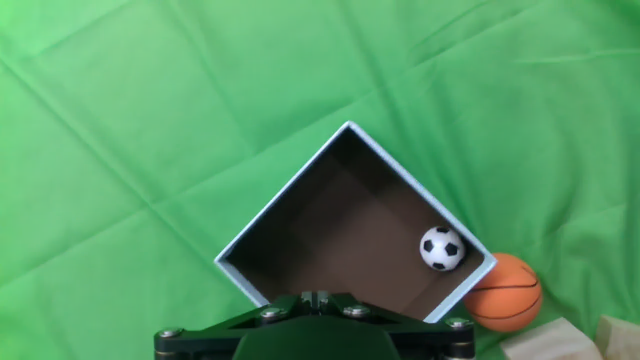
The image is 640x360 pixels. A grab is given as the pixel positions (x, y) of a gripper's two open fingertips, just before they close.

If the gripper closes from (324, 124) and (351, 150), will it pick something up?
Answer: Yes

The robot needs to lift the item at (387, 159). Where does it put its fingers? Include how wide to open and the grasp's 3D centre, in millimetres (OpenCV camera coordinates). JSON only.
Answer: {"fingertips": [[329, 118], [338, 164]], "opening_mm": 41, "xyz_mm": [9, -30, 391]}

